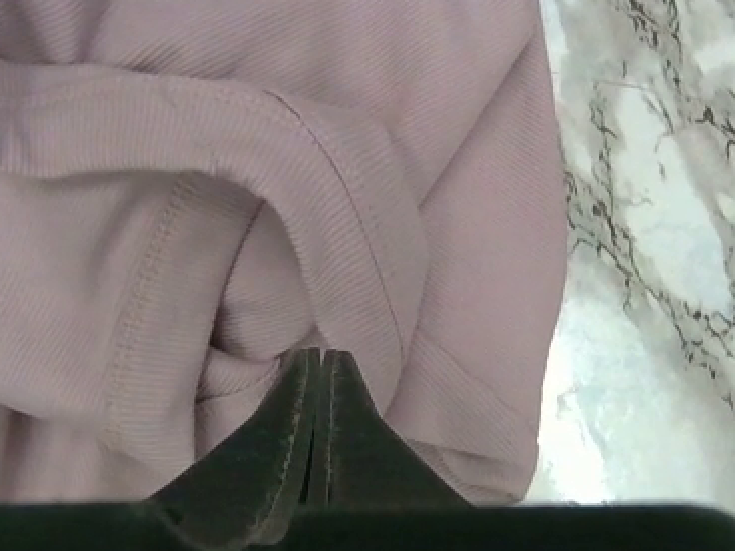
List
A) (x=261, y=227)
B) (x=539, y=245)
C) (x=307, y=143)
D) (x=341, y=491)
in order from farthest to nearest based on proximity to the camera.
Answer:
(x=539, y=245) > (x=261, y=227) > (x=307, y=143) > (x=341, y=491)

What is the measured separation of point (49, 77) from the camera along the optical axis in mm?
187

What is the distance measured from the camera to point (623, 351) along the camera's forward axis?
24.7cm

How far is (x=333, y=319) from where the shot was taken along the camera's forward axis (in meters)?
0.189

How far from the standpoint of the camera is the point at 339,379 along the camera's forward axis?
12.5cm

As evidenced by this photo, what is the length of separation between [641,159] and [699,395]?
7.6cm

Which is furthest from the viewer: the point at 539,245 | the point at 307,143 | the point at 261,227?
the point at 539,245

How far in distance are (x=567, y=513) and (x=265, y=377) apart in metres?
0.183

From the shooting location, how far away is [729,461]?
0.811ft

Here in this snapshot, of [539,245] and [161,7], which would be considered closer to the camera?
[161,7]

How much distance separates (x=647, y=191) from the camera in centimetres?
24.4

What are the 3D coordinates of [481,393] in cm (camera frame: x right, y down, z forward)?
(3.2, 3.3, 22.3)

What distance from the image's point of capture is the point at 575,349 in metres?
0.248

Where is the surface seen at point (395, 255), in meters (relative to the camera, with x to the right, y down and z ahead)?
(0.007, -0.005, 0.198)

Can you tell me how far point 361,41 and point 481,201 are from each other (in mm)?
58

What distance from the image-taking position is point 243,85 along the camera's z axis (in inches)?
7.17

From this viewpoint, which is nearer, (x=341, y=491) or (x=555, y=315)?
(x=341, y=491)

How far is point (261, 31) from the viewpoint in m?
0.203

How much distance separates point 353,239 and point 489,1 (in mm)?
85

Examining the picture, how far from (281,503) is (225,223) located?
0.132m

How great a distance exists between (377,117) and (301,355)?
9.1 cm

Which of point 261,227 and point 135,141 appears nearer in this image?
point 135,141

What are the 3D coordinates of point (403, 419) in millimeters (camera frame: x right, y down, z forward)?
(10, 40, 220)
